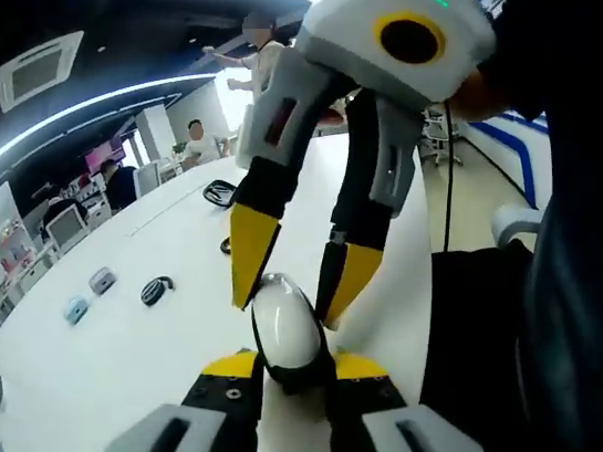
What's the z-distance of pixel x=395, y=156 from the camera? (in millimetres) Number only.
112

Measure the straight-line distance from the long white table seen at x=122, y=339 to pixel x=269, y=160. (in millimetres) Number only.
219

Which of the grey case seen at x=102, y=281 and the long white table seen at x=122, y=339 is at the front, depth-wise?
long white table

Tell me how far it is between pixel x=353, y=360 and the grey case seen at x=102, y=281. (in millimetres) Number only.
355

